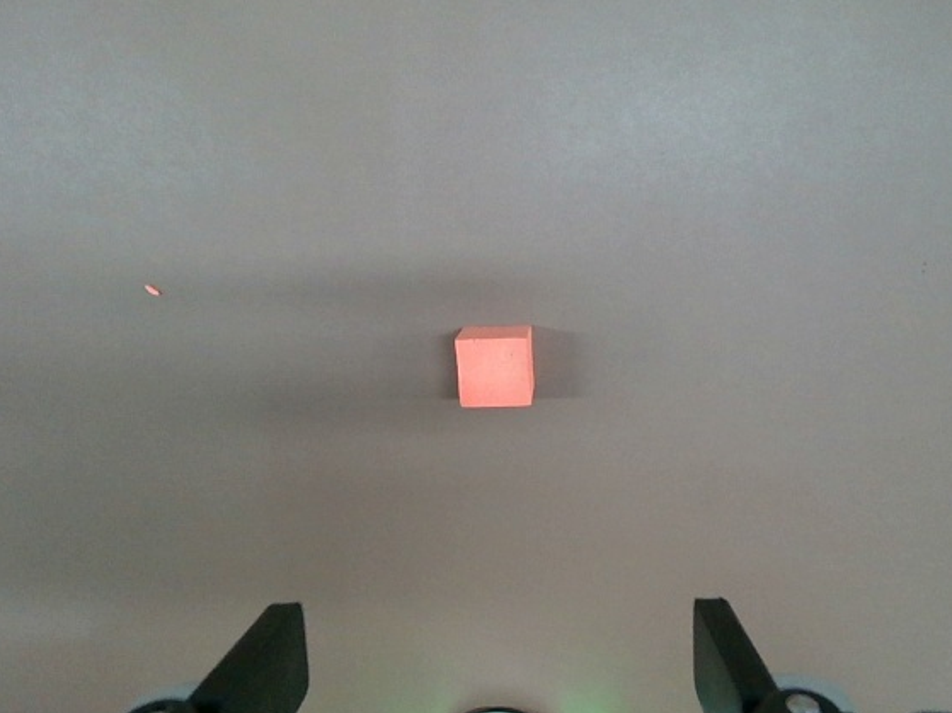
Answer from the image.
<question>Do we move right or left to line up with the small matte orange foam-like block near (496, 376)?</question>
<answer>left</answer>
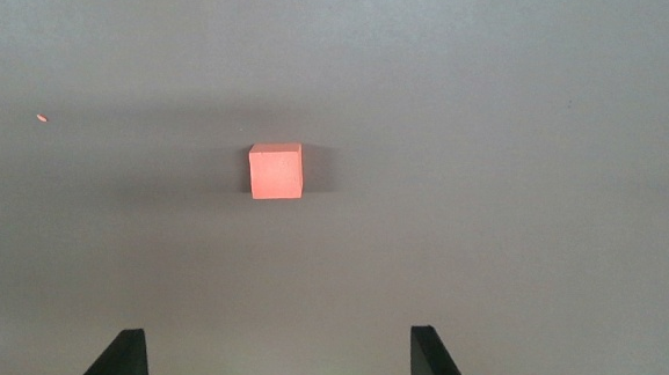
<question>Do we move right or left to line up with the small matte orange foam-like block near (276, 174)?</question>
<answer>left</answer>
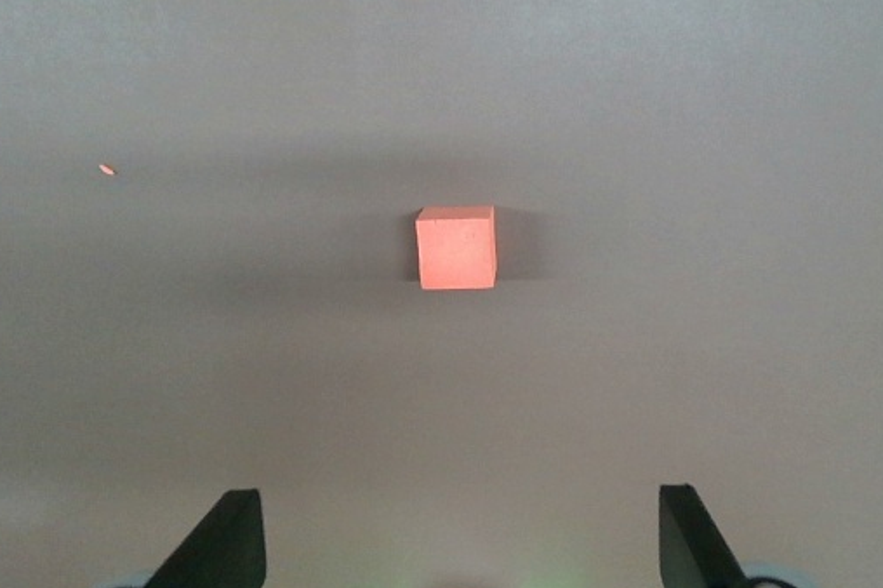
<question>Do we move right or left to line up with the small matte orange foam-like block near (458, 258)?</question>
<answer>left</answer>
